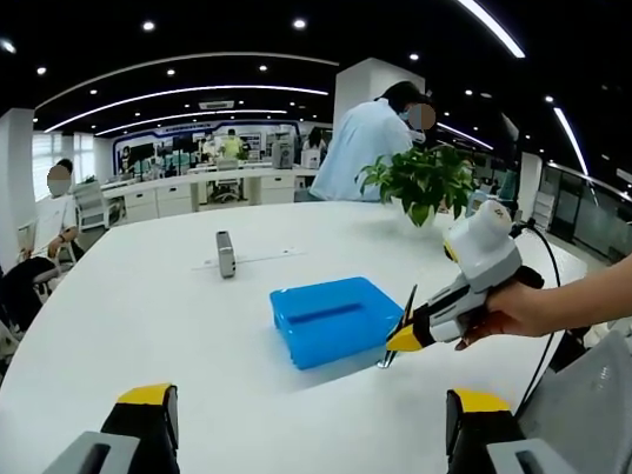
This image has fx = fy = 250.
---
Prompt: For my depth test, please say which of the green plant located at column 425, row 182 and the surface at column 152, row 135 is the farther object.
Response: surface at column 152, row 135

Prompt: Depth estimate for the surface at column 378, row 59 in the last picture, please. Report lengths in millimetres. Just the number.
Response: 2601

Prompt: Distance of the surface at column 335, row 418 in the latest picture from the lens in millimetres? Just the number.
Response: 215

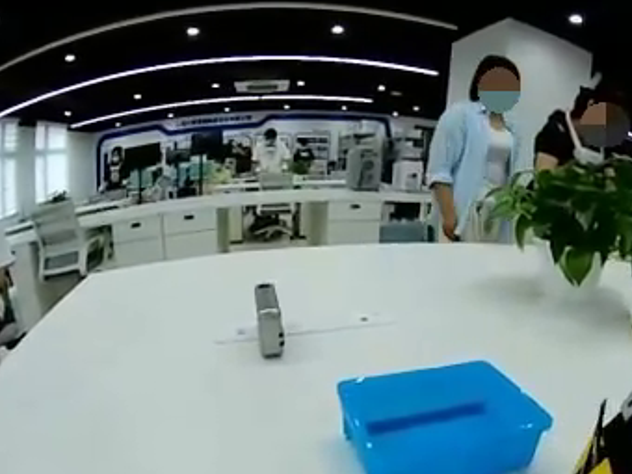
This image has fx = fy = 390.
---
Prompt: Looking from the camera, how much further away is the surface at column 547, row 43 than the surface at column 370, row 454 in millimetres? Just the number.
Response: 2429

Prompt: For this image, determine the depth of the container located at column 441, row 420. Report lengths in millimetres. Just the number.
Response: 343

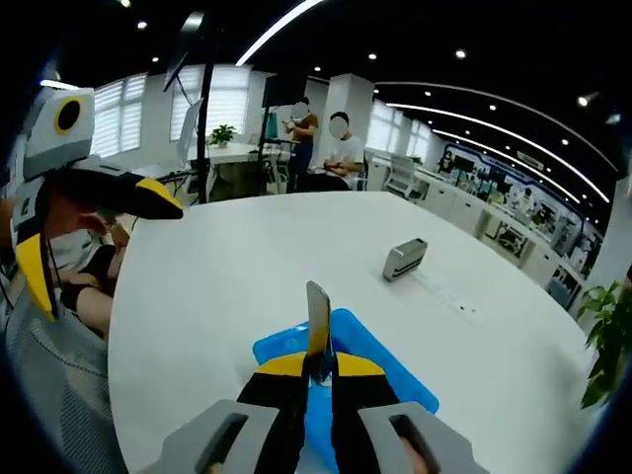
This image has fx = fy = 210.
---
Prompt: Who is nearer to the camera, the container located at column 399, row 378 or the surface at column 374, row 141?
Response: container located at column 399, row 378

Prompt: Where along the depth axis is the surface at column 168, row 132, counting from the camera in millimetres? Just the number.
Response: 2569

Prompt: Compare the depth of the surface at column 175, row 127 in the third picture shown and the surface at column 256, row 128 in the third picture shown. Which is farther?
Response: surface at column 256, row 128 in the third picture shown

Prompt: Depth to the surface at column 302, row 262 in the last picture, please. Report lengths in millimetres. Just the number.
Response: 406

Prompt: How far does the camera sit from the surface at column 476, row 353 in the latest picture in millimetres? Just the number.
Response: 248

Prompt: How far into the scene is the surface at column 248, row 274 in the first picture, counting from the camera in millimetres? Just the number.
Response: 513

